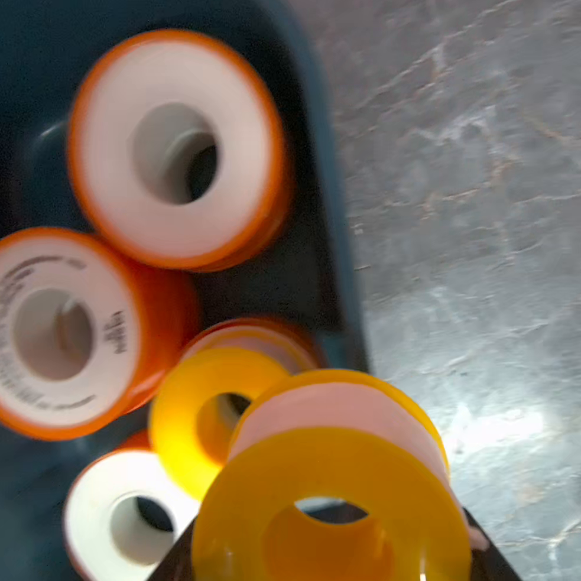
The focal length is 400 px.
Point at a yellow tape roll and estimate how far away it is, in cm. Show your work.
Pixel: (191, 435)
Edges: (163, 467), (246, 350)
Span in the image = √((246 − 163)² + (467 − 350)²) = 143 px
Real span ≈ 5.1 cm
Distance from the camera = focal length × real span ÷ span in the image = 400 × 5.1 ÷ 143 = 14.3 cm
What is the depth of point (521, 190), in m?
0.177
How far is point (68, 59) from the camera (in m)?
0.145
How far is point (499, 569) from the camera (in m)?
0.073
